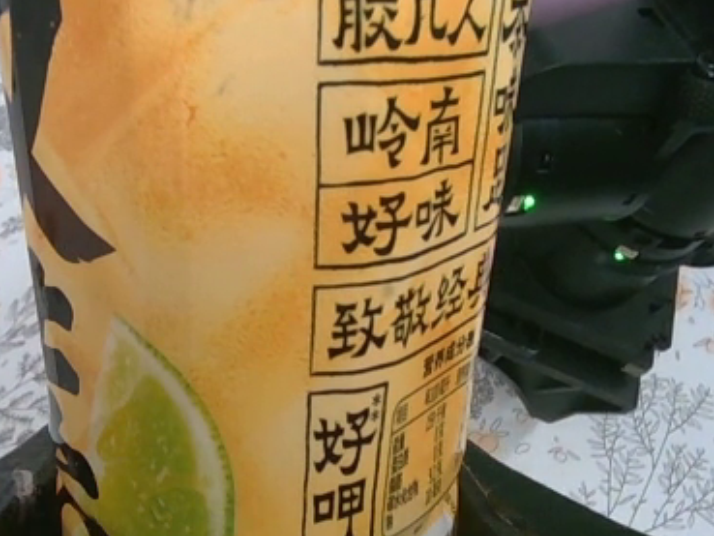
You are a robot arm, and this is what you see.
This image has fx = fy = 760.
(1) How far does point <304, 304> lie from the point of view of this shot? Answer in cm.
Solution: 6.8 cm
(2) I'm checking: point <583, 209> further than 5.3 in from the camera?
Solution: Yes
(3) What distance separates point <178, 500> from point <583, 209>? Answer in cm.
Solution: 19.0 cm
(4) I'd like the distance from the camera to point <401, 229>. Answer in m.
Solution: 0.071 m
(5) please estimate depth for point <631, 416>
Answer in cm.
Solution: 42.6 cm
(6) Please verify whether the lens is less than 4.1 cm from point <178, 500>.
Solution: No
